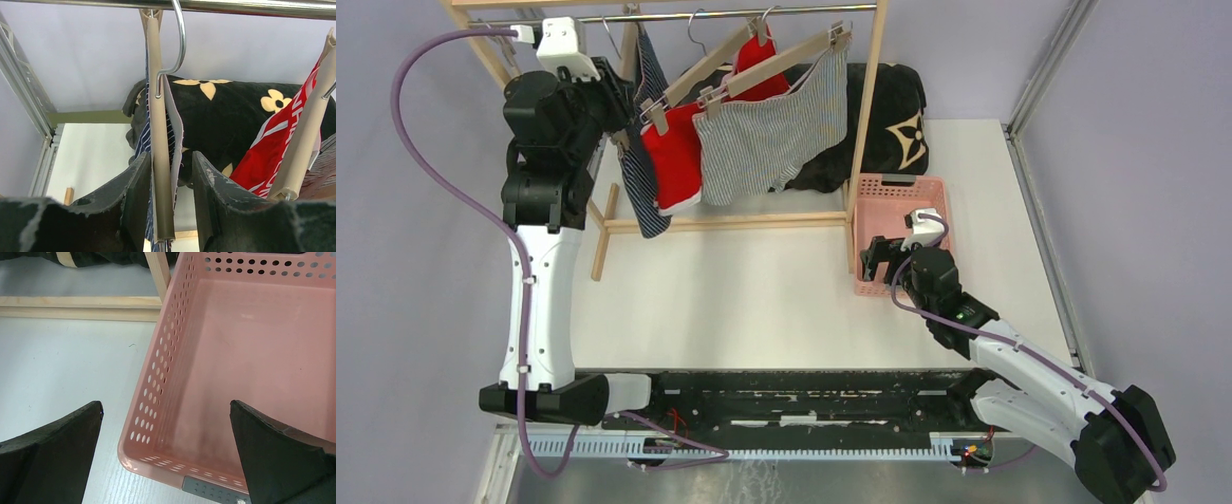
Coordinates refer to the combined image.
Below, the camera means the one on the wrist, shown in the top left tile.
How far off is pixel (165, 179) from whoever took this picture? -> 143 mm
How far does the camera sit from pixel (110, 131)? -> 728 mm
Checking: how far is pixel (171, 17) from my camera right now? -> 534 mm
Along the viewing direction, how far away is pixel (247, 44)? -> 597 mm
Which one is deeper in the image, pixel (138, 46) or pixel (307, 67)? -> pixel (307, 67)
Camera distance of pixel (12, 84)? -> 553 mm
